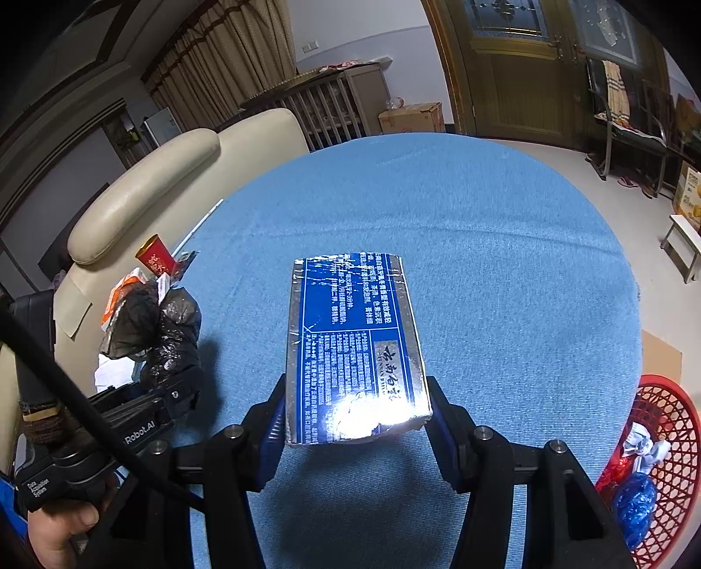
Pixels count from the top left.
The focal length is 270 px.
Query: What's the distance from my viewpoint to the spot at pixel 538,321?
Result: ~18.3cm.
Query: Estimate the extra distance from the camera to the spot at pixel 433,211 compared with the spot at pixel 532,396.
Result: ~16.4cm.
Query: How far away from the viewer does the spot at pixel 209,330 sit?
Result: ~30.6cm.
Query: Which one's nearer, the spot at pixel 370,191 or the spot at pixel 386,101?
Result: The spot at pixel 370,191.
